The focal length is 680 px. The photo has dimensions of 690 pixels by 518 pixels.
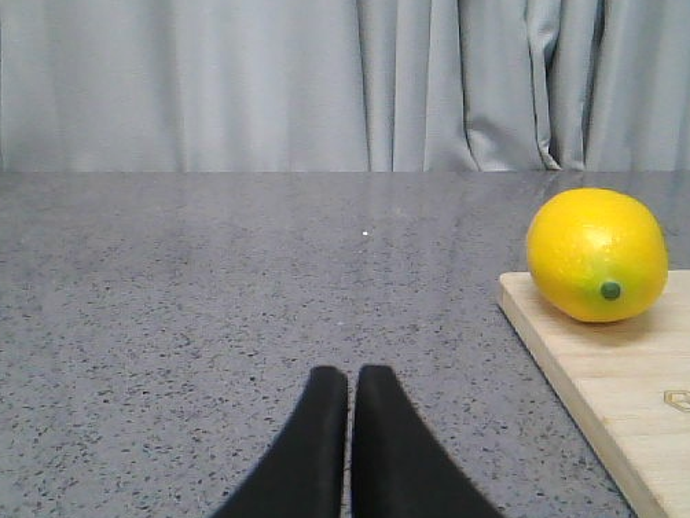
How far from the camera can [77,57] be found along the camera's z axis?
0.663 m

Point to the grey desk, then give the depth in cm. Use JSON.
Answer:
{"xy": [188, 305], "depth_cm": 40.7}

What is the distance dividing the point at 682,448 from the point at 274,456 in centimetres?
21.7

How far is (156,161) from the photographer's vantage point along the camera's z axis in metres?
0.711

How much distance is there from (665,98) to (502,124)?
0.185 meters

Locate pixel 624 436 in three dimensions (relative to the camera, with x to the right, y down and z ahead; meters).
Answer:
(0.105, 0.066, 0.258)

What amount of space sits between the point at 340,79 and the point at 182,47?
161 millimetres

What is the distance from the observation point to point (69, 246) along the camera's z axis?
0.501 metres

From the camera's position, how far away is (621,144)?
2.392ft

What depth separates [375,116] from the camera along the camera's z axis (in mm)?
711

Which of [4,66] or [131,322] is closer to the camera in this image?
[131,322]

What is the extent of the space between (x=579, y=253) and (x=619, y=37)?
1.494 feet

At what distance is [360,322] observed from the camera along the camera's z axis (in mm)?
387

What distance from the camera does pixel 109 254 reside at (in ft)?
1.597

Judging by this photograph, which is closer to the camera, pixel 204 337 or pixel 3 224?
pixel 204 337

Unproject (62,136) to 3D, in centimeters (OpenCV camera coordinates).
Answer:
(-28.8, -12.5, 69.4)

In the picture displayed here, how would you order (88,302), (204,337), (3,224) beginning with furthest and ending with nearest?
(3,224)
(88,302)
(204,337)

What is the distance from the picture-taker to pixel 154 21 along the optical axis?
2.153 ft
